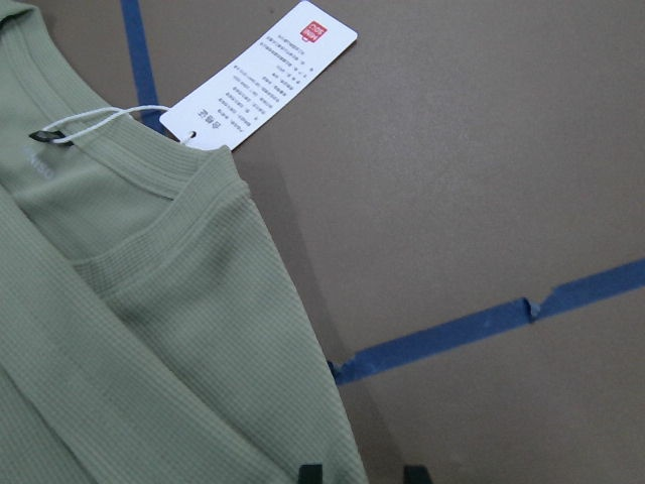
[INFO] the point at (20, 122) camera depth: 9 inches
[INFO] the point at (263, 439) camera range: 7 inches
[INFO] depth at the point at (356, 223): 8 inches
